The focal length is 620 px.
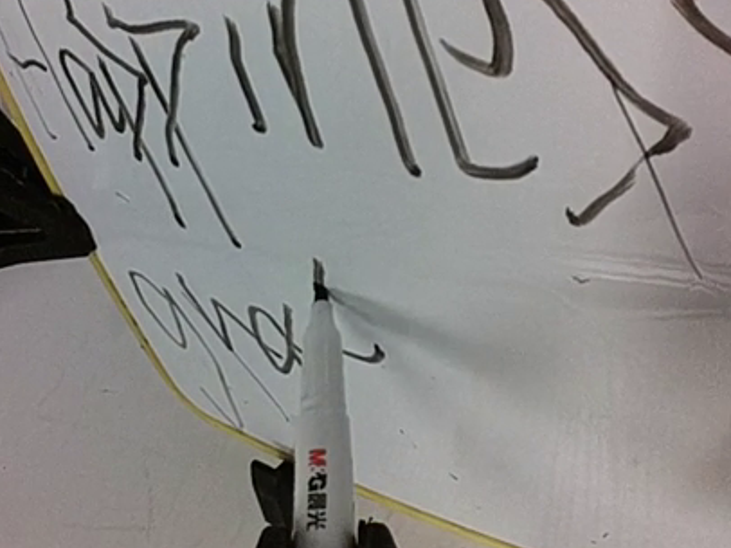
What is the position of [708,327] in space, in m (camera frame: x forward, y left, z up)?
(0.088, -0.054, -0.009)

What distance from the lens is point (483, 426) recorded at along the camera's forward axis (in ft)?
0.461

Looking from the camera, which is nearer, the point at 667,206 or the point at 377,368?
the point at 667,206

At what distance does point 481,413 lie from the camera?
137 mm

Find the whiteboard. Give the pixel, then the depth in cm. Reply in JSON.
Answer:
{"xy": [577, 341], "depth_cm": 10.6}

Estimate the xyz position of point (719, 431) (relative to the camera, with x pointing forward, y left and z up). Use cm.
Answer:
(10.1, -6.6, -3.0)

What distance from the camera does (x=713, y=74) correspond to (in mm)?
64

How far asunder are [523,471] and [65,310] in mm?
306

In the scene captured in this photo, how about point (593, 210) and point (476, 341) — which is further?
point (476, 341)

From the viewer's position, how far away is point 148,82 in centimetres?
12.1

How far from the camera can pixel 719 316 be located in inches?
3.37

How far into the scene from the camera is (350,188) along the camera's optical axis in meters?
0.111

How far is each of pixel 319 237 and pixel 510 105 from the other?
5.4 centimetres

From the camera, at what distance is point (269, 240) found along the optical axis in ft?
0.444

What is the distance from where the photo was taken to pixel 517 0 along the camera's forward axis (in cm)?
7.1

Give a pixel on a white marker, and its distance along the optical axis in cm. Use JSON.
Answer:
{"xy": [321, 431], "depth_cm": 10.6}

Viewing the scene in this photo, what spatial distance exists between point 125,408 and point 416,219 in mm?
245

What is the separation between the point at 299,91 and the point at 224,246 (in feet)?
0.187

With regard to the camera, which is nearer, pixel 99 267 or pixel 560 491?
pixel 560 491
